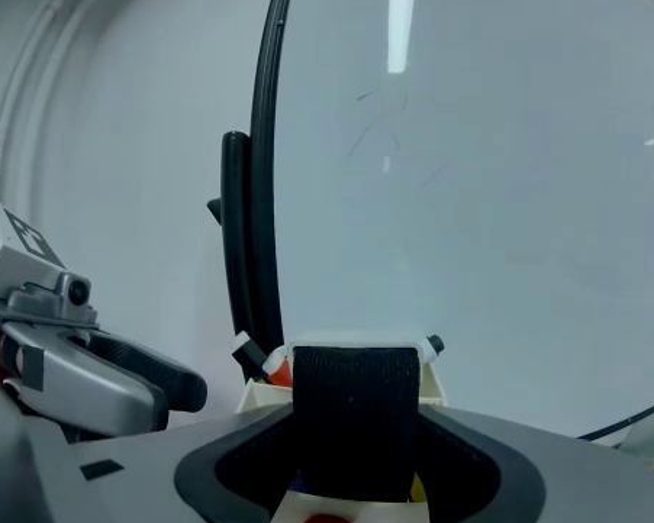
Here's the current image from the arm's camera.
What's the distance to the black eraser @ 356,417 from the camera position?
[A] 16 mm [B] 76 mm [C] 35 mm [D] 7 mm

[B] 76 mm

From the camera's viewpoint, is the surface at 432,425 closer in than the surface at 567,299?
[A] Yes [B] No

[A] Yes

Quick one: depth of the surface at 512,300?
[A] 124 mm [B] 66 mm [C] 232 mm

[A] 124 mm

Who's closer to the camera, the surface at 218,365 or the surface at 266,226?
[A] the surface at 266,226 [B] the surface at 218,365

[A] the surface at 266,226

How far into the scene is the surface at 541,270, counting from the camera?
[A] 61 mm [B] 116 mm

[B] 116 mm

Judging from the image, how far is the surface at 432,425 from the black eraser @ 356,417?
[A] 97 mm [B] 56 mm [C] 166 mm [D] 33 mm

[D] 33 mm

Give me the range from the camera to the surface at 448,262.
[A] 135 mm [B] 254 mm

[A] 135 mm

